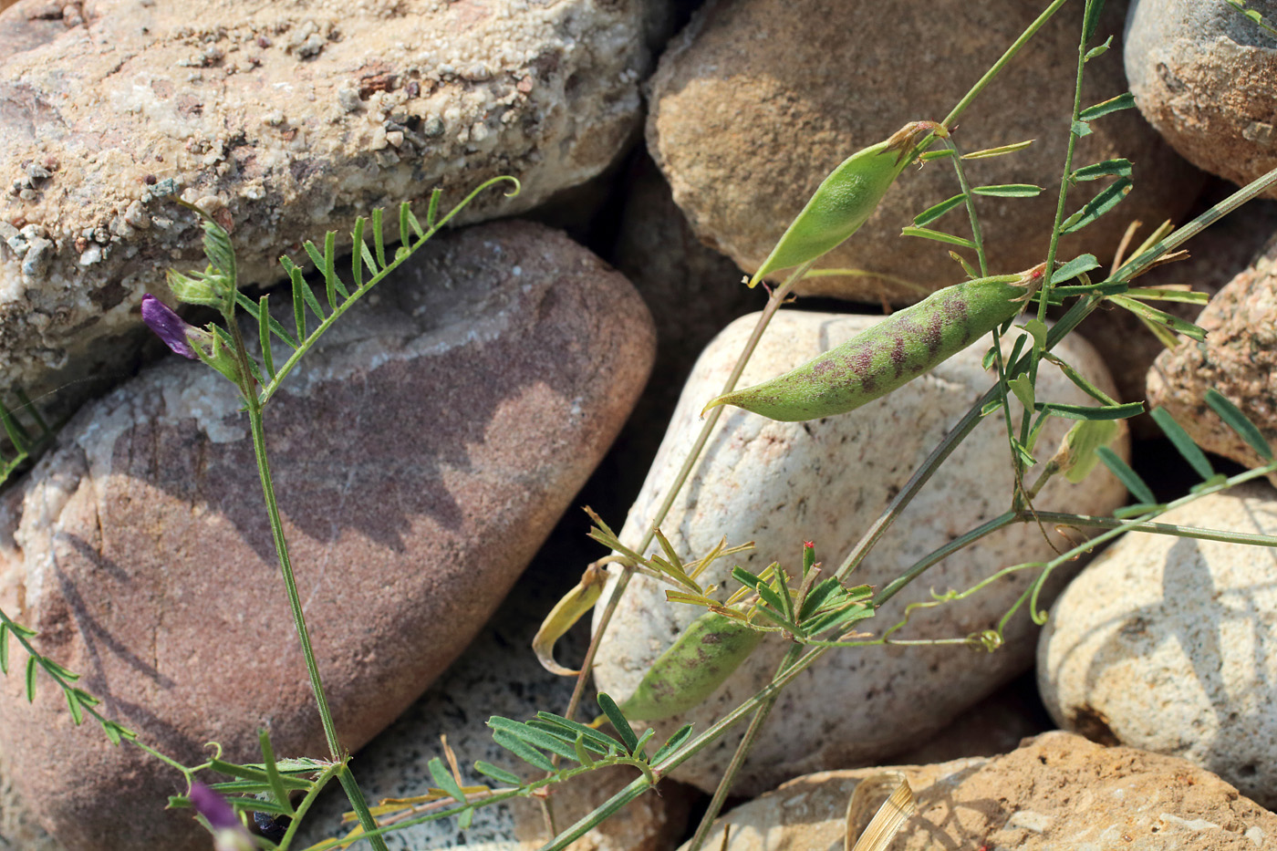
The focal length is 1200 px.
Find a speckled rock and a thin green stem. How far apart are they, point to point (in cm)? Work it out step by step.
Speckled rock: at (836, 513), depth: about 15.7 cm
Thin green stem: at (682, 480), depth: about 14.7 cm
Offset in the image plane: about 2.1 cm
Depth offset = 15.7 - 14.7 = 1.0 cm
Total distance = sqrt(offset in the image plane^2 + depth offset^2) = sqrt(2.1^2 + 1.0^2) = 2.3 cm
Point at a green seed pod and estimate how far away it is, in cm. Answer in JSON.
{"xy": [889, 350], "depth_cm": 12.4}
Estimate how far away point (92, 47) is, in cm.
15.7
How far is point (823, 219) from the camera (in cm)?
12.4
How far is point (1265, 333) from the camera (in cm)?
14.3
